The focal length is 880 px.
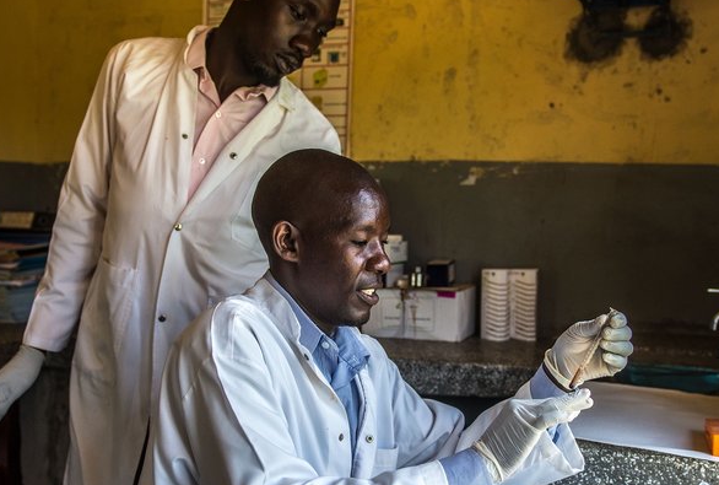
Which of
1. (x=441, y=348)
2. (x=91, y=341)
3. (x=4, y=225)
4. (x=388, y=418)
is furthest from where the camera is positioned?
(x=4, y=225)

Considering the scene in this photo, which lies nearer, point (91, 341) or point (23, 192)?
point (91, 341)

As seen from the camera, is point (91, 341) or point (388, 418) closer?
point (388, 418)

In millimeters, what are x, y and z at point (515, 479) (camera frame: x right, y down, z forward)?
(275, 416, 1505)

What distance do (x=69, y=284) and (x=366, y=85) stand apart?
1256 mm

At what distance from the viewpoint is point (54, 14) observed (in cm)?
332

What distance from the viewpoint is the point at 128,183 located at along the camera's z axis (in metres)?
1.95

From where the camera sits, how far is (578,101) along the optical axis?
2666mm

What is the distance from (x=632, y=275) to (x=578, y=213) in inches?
9.9

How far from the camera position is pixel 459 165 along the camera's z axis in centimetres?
281

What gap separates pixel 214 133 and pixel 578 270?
1.26m

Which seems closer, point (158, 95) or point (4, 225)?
point (158, 95)

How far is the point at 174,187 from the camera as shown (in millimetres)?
1922

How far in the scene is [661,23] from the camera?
2559mm

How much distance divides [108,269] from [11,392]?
1.14 feet

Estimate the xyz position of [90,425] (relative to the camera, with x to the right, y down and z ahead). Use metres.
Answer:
(-0.59, 0.40, 1.93)

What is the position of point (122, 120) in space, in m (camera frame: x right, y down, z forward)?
(-0.53, -0.27, 2.00)

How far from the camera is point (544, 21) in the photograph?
2.69 m

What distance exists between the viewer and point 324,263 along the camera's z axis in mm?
1413

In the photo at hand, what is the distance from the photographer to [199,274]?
189 centimetres

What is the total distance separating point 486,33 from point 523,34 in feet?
0.38

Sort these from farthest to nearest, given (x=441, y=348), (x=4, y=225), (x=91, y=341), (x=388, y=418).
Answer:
(x=4, y=225), (x=441, y=348), (x=91, y=341), (x=388, y=418)

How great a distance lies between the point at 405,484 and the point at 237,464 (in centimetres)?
23
